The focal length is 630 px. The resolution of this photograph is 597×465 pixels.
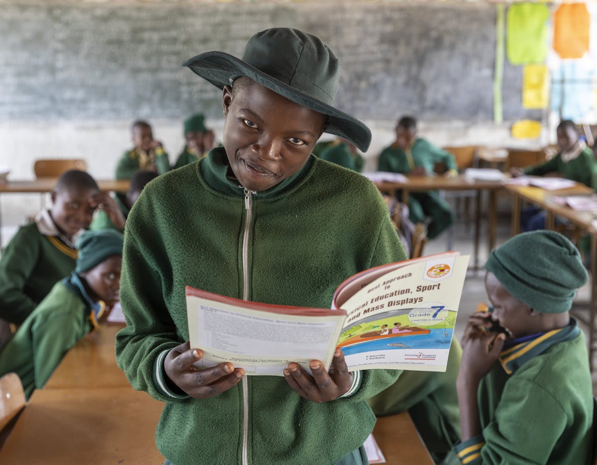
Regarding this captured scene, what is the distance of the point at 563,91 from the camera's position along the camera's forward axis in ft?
22.9

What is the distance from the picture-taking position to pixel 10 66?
6.64 meters

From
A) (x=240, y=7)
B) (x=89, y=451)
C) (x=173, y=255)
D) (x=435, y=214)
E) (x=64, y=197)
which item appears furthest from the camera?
(x=240, y=7)

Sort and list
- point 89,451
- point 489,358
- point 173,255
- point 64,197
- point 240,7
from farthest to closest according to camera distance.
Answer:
point 240,7 > point 64,197 > point 489,358 > point 89,451 > point 173,255

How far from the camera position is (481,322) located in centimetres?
174

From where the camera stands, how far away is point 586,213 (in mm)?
3803

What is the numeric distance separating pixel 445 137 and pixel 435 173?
115 centimetres

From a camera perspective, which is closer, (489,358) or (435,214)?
(489,358)

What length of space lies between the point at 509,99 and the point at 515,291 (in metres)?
5.86

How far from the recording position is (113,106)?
268 inches

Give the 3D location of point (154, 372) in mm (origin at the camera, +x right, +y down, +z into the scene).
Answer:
(-194, 189, 855)

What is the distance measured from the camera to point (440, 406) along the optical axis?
182cm

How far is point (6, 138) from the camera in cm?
676

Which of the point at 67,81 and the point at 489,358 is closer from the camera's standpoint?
the point at 489,358

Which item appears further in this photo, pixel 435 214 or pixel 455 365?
pixel 435 214

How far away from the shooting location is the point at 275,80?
77 centimetres

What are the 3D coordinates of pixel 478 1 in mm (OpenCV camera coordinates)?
(1922, -2470, 6754)

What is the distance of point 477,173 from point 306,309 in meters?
4.94

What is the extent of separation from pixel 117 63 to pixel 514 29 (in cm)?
428

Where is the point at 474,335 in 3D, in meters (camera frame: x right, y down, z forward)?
(0.48, 0.28, 1.72)

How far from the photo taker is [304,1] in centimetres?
673

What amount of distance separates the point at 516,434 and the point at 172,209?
0.96 m

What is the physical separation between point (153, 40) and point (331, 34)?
1.90 meters
